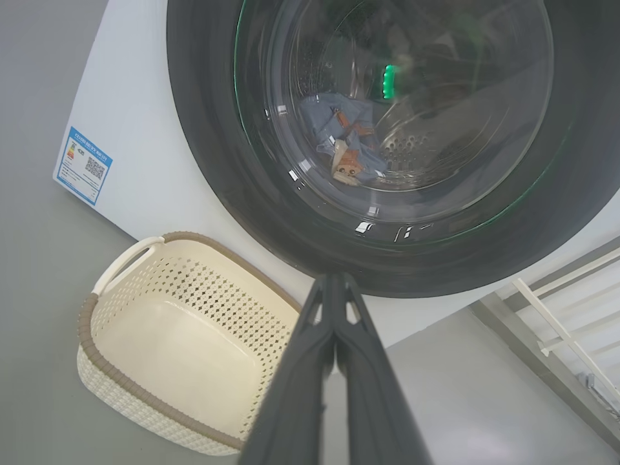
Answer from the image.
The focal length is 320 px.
What's the distance from my viewpoint to the surface at <528, 201>? Reply in plain English.
Close to 318 millimeters.
I'm wondering how far the surface at <143, 55> is from the surface at <595, 50>. Reply in plain English.
Estimated: 463 millimeters.
please estimate depth for the surface at <220, 73>
Reply in plain English.
Approximately 349 millimeters.
Give me the depth of the surface at <595, 50>. Reply in plain English.
247 millimeters, roughly.
ok so the surface at <143, 55> and the surface at <112, 216>, which one is further away from the camera in this shot
Reply in plain English.
The surface at <112, 216> sits farther back.
